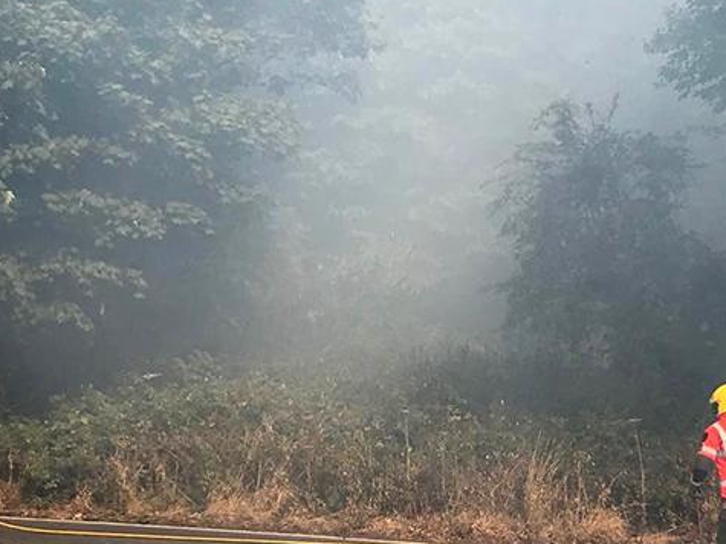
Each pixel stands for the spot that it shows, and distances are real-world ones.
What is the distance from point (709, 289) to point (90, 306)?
8.49 meters

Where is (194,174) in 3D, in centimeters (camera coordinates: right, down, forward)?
(-229, -132, 1862)

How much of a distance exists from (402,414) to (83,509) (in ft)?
12.4

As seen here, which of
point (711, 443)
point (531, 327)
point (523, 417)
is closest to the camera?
point (711, 443)

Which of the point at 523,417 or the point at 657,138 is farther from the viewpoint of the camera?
the point at 657,138

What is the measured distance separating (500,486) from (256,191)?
7.99 metres

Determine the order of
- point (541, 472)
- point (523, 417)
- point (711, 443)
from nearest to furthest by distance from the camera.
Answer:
point (711, 443) → point (541, 472) → point (523, 417)

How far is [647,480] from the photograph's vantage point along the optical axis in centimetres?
1290

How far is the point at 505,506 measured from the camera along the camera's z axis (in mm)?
12827

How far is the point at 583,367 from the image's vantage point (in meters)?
17.2

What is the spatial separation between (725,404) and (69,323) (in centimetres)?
1050

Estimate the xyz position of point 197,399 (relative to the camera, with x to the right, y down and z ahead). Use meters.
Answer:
(-2.08, 1.61, 17.14)

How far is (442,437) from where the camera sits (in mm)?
14578

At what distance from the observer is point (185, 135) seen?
18292 mm

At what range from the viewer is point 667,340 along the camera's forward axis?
1667 centimetres

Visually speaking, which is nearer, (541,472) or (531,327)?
(541,472)

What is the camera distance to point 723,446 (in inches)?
379

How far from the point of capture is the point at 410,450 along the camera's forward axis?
1411 centimetres

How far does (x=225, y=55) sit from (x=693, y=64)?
6239 mm

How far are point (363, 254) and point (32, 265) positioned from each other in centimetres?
700

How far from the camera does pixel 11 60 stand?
16.3 metres

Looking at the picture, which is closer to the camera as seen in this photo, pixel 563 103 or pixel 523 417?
pixel 523 417

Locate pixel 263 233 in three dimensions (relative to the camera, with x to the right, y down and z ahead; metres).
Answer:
(-1.52, -0.60, 20.93)
